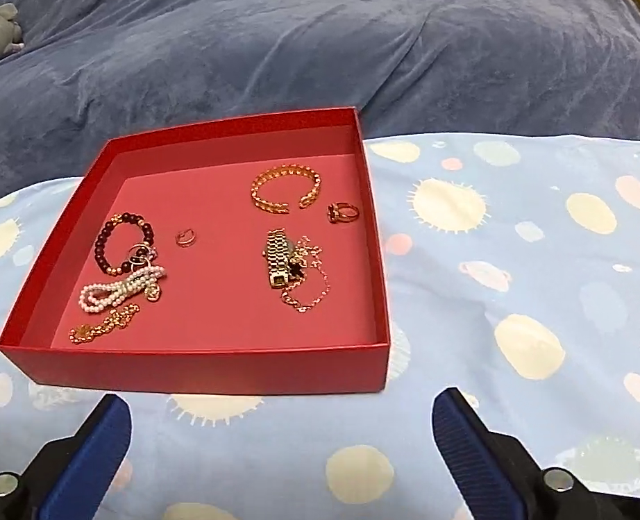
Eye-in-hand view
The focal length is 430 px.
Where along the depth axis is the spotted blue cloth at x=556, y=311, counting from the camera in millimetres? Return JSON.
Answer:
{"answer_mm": 261}
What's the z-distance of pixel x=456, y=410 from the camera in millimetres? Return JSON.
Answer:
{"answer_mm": 93}
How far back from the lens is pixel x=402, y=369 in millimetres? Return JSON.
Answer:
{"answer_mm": 245}
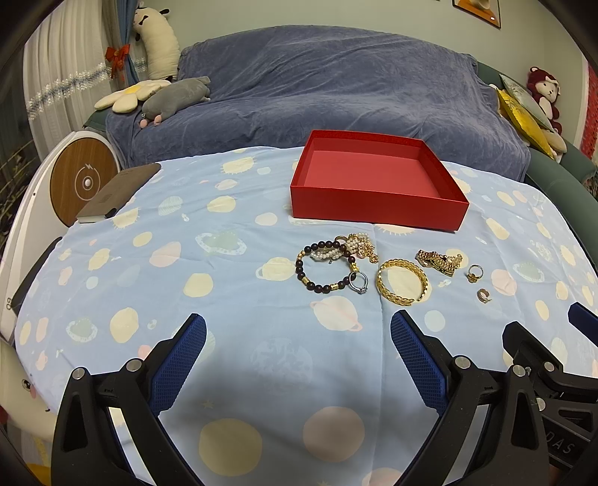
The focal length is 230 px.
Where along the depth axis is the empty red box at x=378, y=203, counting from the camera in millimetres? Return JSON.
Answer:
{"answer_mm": 271}
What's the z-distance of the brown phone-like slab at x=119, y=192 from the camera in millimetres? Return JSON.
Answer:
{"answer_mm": 381}
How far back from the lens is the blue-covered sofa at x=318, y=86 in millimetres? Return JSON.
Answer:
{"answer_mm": 983}
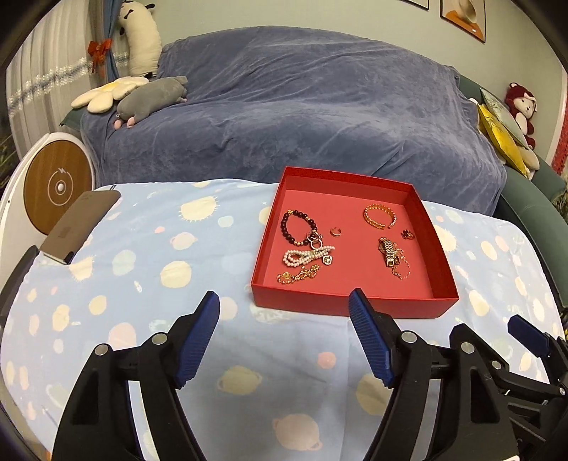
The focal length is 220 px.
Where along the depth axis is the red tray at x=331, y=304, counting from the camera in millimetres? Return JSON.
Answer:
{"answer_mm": 216}
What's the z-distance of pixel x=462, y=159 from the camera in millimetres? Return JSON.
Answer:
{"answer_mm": 704}
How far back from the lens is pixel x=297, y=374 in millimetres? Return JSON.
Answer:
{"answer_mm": 191}
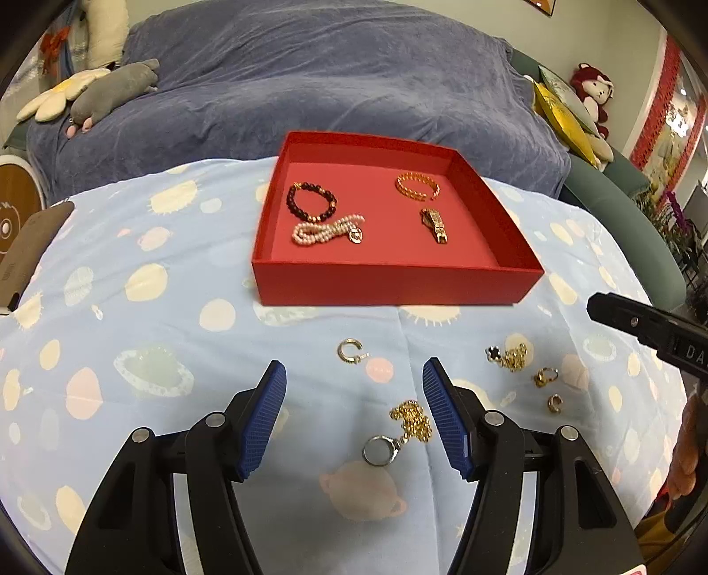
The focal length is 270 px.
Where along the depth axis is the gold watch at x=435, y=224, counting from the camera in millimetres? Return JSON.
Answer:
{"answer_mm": 279}
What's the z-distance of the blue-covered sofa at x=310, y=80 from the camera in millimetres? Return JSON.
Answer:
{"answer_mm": 706}
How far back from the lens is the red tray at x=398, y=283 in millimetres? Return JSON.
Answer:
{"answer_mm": 197}
